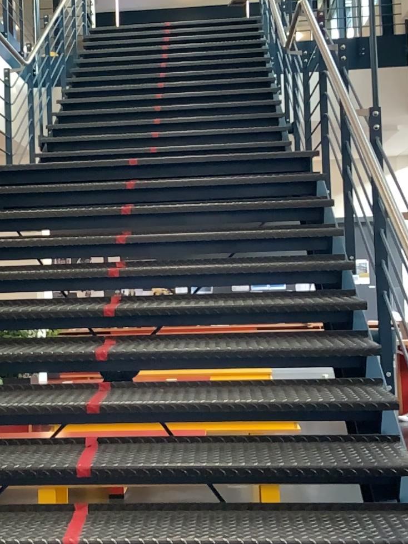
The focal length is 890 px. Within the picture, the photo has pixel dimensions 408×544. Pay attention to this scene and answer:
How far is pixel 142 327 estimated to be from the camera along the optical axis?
4069 millimetres

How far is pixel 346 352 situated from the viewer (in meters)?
3.90

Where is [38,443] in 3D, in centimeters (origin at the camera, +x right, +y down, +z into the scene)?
(-63, 65, 334)

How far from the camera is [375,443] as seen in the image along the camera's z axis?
10.7 ft

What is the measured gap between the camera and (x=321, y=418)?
136 inches

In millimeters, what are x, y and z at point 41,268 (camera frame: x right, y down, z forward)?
(-846, -16, 4597)

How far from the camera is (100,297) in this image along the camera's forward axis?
14.1 ft

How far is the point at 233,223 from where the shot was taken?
4.90 metres

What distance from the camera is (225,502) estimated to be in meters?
3.03

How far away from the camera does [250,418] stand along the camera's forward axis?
3440mm

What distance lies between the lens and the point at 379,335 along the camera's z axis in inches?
150
